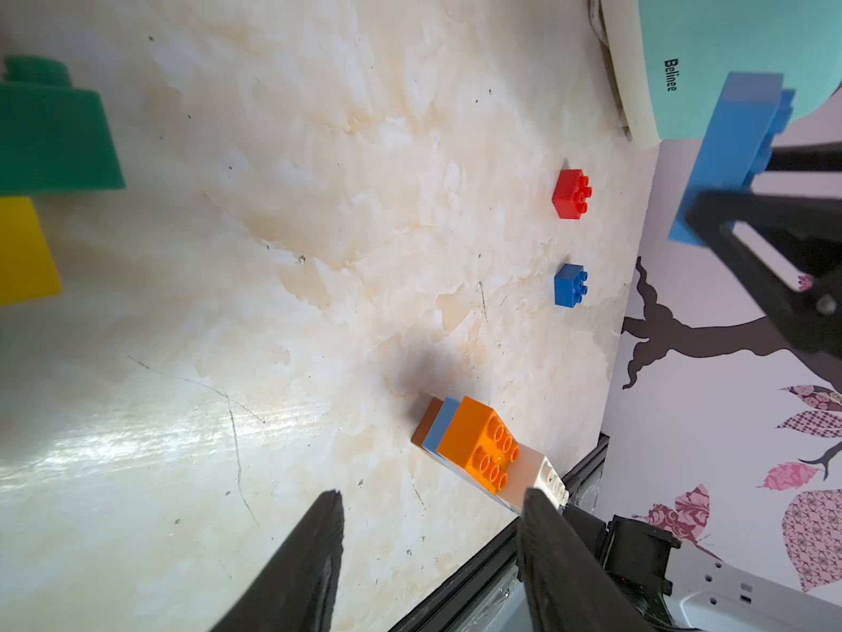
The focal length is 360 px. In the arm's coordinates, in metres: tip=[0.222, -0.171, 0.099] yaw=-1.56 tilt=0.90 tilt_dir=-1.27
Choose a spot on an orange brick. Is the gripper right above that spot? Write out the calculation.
Orange brick: at (479, 444)
Where the gripper would land: (268, 406)
Error right in the picture ≈ 0.076 m
Error up in the picture ≈ -0.032 m
Picture right, in the arm's axes = (cos(yaw), sin(yaw)) = (cos(-1.56), sin(-1.56)) = (0.011, -1.000)
Picture up, in the arm's axes = (-sin(yaw), cos(yaw)) = (1.000, 0.011)
Move = error right · picture right + error up · picture up = 0.076 · (0.011, -1.000) + (-0.032) · (1.000, 0.011) = (-0.031, -0.076) m
Goal = tip + move = (0.222, -0.171) + (-0.031, -0.076) = (0.191, -0.247) m
Length of the move = √((-0.031)² + (-0.076)²) = 0.082 m
Lined up (within 0.02 m)? 0.082 ≥ 0.02, so no
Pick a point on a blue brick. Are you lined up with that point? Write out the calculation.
Blue brick: at (754, 103)
Where the gripper would land: (268, 406)
Error right in the picture ≈ 0.134 m
Error up in the picture ≈ 0.110 m
Picture right, in the arm's axes = (cos(yaw), sin(yaw)) = (cos(-1.56), sin(-1.56)) = (0.011, -1.000)
Picture up, in the arm's axes = (-sin(yaw), cos(yaw)) = (1.000, 0.011)
Move = error right · picture right + error up · picture up = 0.134 · (0.011, -1.000) + 0.110 · (1.000, 0.011) = (0.111, -0.133) m
Goal = tip + move = (0.222, -0.171) + (0.111, -0.133) = (0.333, -0.304) m
Length of the move = √(0.111² + (-0.133)²) = 0.173 m
Lined up (within 0.02 m)? 0.173 ≥ 0.02, so no
